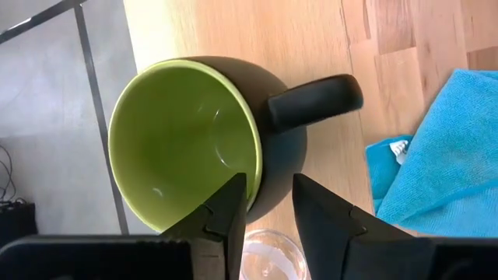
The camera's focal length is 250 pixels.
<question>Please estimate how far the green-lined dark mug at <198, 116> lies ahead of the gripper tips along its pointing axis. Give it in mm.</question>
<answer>59 mm along the approach axis.</answer>
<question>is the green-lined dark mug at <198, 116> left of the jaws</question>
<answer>Yes</answer>
